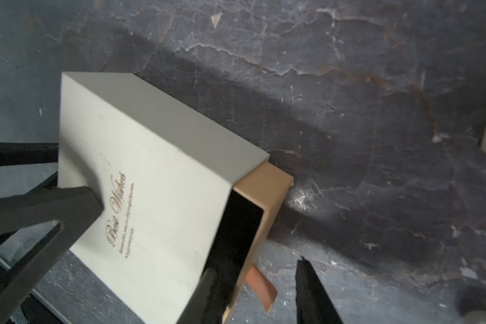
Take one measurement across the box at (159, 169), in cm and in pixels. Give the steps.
Physical size ≈ 9.9 cm
Endpoints: (97, 276), (195, 110)
Apparent size = √((195 - 97)² + (276 - 110)²) = 193 px
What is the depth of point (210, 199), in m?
0.089
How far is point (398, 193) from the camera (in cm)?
9.3
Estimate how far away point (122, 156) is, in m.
0.104
